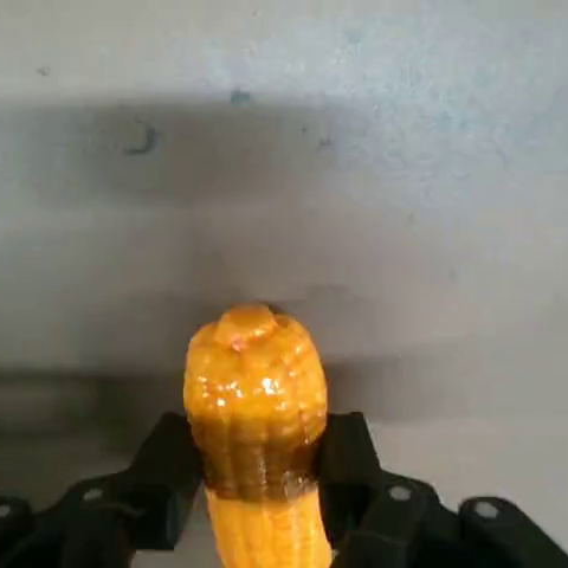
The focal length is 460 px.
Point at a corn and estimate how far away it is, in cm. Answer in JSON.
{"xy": [255, 375], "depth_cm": 13.2}
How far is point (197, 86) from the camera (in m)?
0.146
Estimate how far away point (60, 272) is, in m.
0.165
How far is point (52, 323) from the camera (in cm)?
17.1
